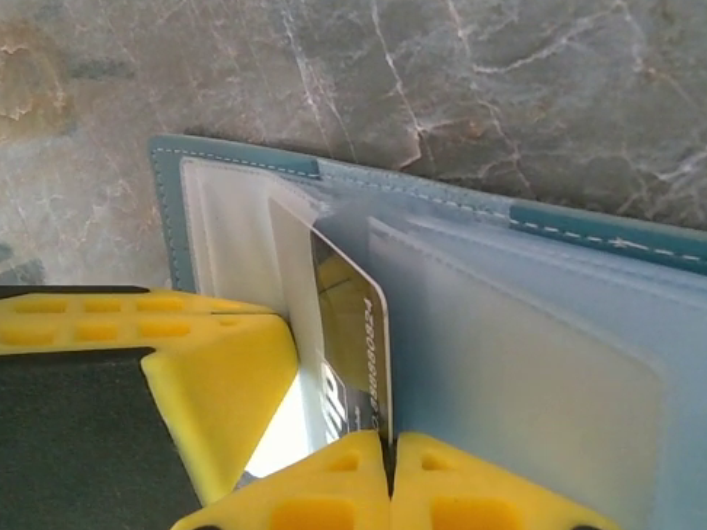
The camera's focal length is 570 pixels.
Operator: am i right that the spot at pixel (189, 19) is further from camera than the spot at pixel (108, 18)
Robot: No
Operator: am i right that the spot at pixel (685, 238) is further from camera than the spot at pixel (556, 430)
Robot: No
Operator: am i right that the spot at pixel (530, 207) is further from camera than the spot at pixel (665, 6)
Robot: Yes
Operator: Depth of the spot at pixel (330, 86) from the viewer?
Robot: Roughly 10.4 centimeters
